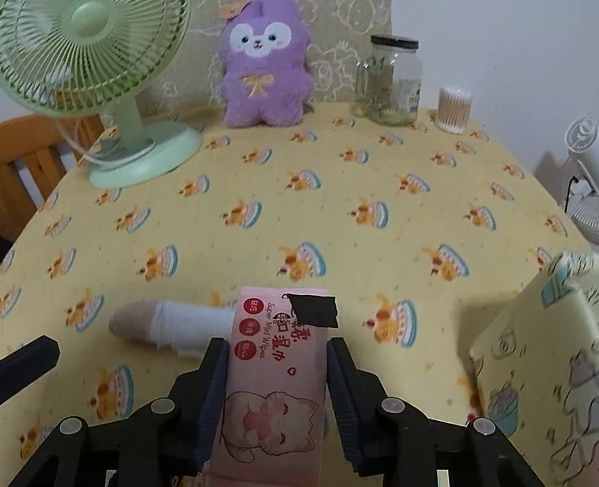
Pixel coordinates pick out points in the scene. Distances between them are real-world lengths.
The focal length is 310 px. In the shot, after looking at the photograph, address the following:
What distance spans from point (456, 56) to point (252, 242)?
525 millimetres

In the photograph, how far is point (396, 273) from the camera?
224mm

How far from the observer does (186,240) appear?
0.258 metres

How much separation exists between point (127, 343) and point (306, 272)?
0.139 meters

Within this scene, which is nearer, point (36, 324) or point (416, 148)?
point (36, 324)

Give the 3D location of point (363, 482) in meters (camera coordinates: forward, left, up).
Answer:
(0.120, -0.035, -0.119)

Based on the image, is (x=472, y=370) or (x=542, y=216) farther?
(x=542, y=216)

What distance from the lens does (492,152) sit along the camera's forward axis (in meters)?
0.393

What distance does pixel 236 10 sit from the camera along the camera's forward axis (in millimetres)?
372

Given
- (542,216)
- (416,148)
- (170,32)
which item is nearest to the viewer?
(170,32)

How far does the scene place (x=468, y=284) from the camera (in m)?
0.214

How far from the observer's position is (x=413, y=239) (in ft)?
0.825

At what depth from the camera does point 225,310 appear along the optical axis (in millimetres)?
185

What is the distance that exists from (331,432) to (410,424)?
0.092 metres

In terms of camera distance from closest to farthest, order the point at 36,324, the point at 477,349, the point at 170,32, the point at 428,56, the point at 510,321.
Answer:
the point at 510,321, the point at 477,349, the point at 36,324, the point at 170,32, the point at 428,56

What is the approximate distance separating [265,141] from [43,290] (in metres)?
0.318

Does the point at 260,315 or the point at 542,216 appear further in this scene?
the point at 542,216

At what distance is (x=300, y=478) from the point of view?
8.6 centimetres

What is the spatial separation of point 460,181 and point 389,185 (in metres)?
0.093

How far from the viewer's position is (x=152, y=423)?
63mm

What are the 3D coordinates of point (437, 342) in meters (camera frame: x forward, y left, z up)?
(0.180, -0.090, -0.062)

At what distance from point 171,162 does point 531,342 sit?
0.396 metres

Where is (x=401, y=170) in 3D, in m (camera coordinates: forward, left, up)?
(0.337, -0.116, 0.084)
